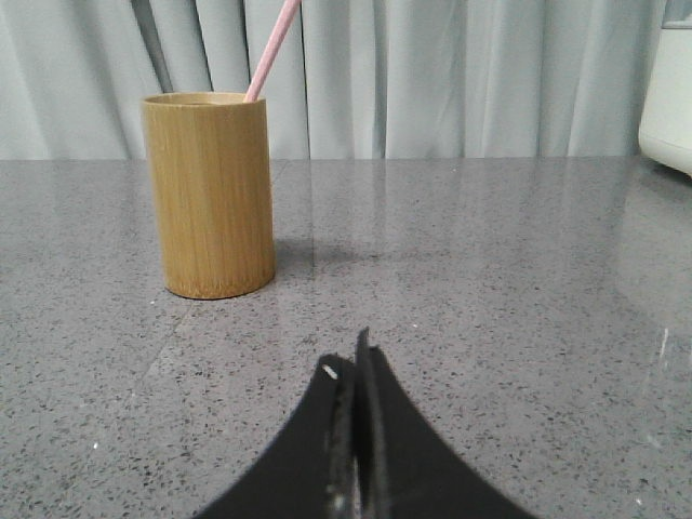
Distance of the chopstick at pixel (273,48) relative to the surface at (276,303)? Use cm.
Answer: around 16.3 cm
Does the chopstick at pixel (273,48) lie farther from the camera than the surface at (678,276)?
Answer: no
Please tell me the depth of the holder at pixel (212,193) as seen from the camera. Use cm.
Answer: around 33.7 cm
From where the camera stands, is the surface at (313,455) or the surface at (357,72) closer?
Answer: the surface at (313,455)
